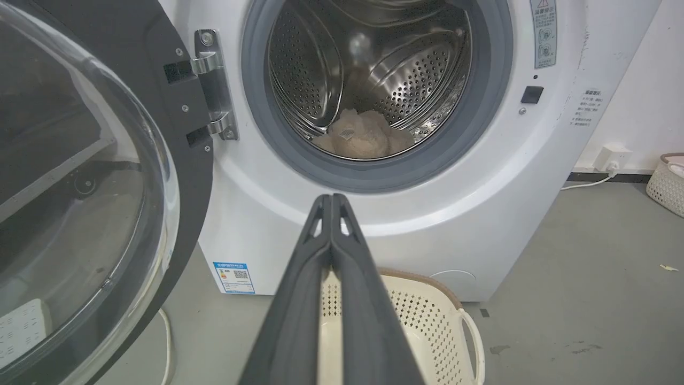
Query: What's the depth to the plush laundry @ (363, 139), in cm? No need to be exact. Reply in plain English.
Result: The plush laundry @ (363, 139) has a depth from the camera of 55 centimetres.
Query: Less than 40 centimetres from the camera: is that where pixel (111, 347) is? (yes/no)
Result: yes
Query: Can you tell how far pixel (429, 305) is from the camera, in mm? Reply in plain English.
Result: The distance between the lens and pixel (429, 305) is 497 millimetres.
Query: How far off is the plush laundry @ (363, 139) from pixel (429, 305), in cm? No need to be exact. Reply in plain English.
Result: The Euclidean distance from pixel (429, 305) to the plush laundry @ (363, 139) measures 35 centimetres.
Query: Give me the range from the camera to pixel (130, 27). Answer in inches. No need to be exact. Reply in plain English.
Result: Relative to the camera, pixel (130, 27) sits at a depth of 9 inches.
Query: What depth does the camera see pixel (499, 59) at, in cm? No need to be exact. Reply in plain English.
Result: In camera coordinates, pixel (499, 59) has a depth of 31 centimetres.
